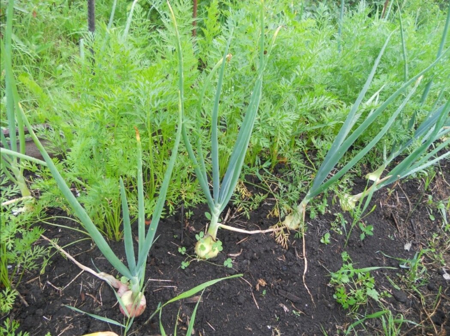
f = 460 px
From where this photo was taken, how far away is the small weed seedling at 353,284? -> 113.2 cm
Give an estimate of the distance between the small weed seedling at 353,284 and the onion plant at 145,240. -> 55.5 cm
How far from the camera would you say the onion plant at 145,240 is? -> 86.0 cm
